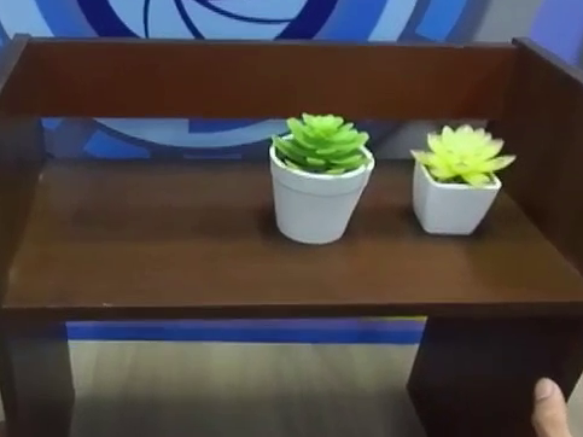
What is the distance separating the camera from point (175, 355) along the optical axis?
760mm

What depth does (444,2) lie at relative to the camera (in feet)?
2.018

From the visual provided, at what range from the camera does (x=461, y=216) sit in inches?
18.79

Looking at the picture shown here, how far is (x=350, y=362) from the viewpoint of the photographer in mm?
783

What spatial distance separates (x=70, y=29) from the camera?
57.0 centimetres

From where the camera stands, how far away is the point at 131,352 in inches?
29.85

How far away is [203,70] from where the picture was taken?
0.612 m

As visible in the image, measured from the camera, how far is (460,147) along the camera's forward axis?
1.559 ft

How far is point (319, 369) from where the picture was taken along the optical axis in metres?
0.766
